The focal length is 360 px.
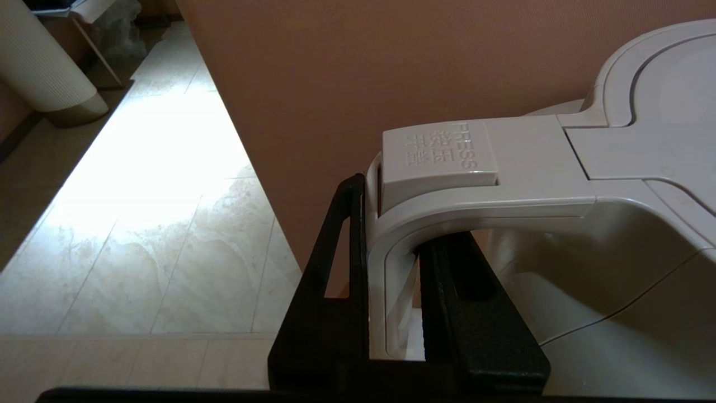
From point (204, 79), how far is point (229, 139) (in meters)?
0.55

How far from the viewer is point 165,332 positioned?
3.446 ft

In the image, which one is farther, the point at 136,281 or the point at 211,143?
the point at 211,143

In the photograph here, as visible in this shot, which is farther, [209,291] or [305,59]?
[209,291]

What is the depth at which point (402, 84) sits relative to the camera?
412mm

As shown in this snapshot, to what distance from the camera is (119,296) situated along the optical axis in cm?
113.4

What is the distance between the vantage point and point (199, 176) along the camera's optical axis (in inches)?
56.10

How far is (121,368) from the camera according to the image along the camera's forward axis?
1.00 m

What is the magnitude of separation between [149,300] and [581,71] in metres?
1.22

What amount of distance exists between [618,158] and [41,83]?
2048mm

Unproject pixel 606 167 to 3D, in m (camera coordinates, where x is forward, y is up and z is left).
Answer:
(0.111, 0.012, -0.075)

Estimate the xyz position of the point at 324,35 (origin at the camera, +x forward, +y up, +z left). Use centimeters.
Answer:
(37.2, 17.5, 3.7)

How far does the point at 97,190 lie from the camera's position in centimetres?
143.7

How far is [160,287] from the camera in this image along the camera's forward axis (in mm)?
1138

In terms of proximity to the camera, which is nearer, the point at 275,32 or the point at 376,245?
the point at 376,245

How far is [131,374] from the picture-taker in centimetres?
98.8

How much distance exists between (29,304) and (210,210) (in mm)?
612

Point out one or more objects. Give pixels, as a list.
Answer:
- raised button marked PRESS (439,154)
